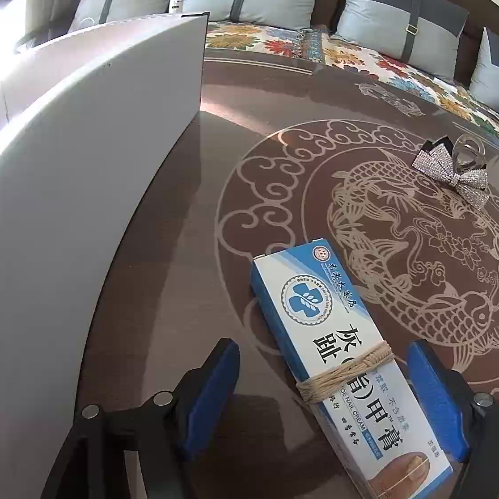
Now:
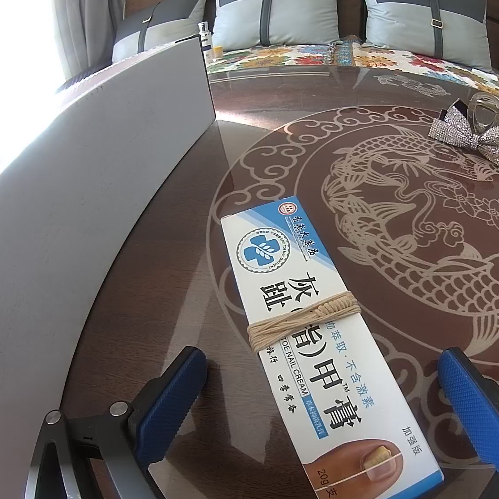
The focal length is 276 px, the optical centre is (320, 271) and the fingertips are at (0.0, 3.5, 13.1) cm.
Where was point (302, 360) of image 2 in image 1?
[358, 402]
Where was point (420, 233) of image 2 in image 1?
[414, 272]
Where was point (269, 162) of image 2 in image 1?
[270, 178]
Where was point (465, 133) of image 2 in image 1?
[447, 170]
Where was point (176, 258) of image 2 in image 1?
[186, 286]
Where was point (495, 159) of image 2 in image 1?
[467, 197]
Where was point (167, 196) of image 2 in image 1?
[157, 203]
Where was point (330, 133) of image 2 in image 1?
[325, 151]
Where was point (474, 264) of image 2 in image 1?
[453, 301]
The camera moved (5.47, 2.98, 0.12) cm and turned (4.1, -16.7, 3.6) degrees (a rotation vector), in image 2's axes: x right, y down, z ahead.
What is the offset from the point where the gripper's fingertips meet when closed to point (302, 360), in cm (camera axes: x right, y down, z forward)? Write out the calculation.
Match in image 1: (358, 402)
Lens distortion: large, but it has little effect on this depth
Without the rotation = (358, 402) rotated by (-4.1, 16.7, -3.6) degrees = (460, 436)
Parallax in x = 460 - 302 = 158 px
Pixels from centre = 460 - 320 = 140 px
Depth = (focal length · move right - pixels from centre · move ahead) / parallax = (276 · 5.47 - 140 · 0.12) / 158 = (1509.72 - 16.8) / 158 = 1492.92 / 158 = 9.4 cm
Right of the camera ≈ -0.6 cm
Down from the camera ≈ 3.2 cm
Offset = (right, down, depth) - fingertips = (-0.6, 3.2, 9.4) - (0.0, 3.5, 13.1) = (-0.6, -0.3, -3.7) cm
Would closing now pinch that exact spot? maybe
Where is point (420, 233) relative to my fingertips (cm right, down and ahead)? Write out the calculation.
Match in image 1: (414, 272)
Lens distortion: small
Without the rotation = (414, 272) rotated by (-4.1, 16.7, -3.6) degrees = (518, 284)
Parallax in x = 518 - 420 = 98 px
Pixels from centre = 518 - 320 = 198 px
Depth = (focal length · move right - pixels from centre · move ahead) / parallax = (276 · 5.47 - 198 · 0.12) / 98 = (1509.72 - 23.76) / 98 = 1485.96 / 98 = 15.2 cm
Right of the camera ≈ 5.9 cm
Down from the camera ≈ -2.2 cm
Offset = (right, down, depth) - fingertips = (5.9, -2.2, 15.2) - (0.0, 3.5, 13.1) = (5.9, -5.7, 2.1) cm
Would closing now pinch that exact spot? no
